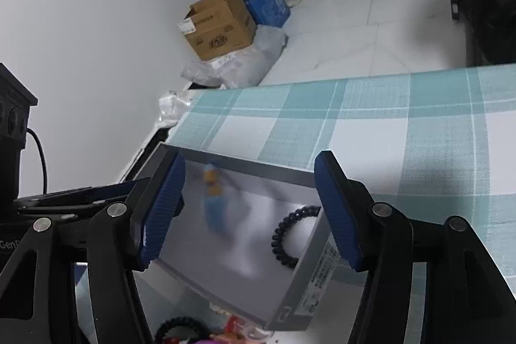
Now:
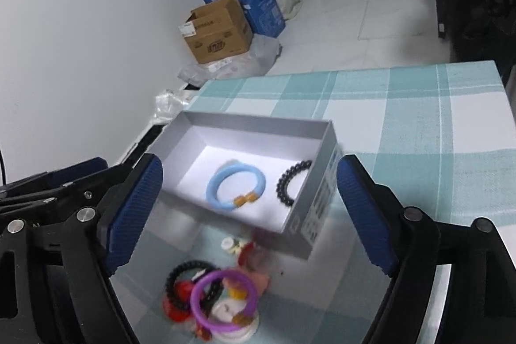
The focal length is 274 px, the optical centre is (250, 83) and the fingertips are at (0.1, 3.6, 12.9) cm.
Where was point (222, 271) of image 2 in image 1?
[208, 341]
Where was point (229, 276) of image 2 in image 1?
out of view
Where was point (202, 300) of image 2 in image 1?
out of view
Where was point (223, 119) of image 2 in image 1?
[207, 156]
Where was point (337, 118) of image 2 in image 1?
[347, 143]
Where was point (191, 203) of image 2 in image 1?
[173, 269]
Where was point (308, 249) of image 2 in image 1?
[307, 320]
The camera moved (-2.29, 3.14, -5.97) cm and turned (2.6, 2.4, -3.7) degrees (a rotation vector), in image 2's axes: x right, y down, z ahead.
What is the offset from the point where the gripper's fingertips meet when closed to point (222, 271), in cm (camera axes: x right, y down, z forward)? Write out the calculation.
Match in image 1: (208, 341)
Lens distortion: too large to triangulate
Estimated depth ≈ 16.3 cm
Right of the camera ≈ -2.1 cm
Down from the camera ≈ 13.6 cm
From the fingertips = (right, down, depth) - fingertips = (-2.1, 13.6, 16.3) - (0.1, 3.6, 12.9) = (-2.2, 10.0, 3.4) cm
Between the fingers? no
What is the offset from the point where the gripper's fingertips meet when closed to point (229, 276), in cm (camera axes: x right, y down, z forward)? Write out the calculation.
Match in image 1: out of view, so can't triangulate
Estimated depth ≈ 16.2 cm
Right of the camera ≈ -1.6 cm
Down from the camera ≈ 14.0 cm
From the fingertips = (right, down, depth) - fingertips = (-1.6, 14.0, 16.2) - (0.1, 3.6, 12.9) = (-1.7, 10.4, 3.3) cm
Between the fingers? no
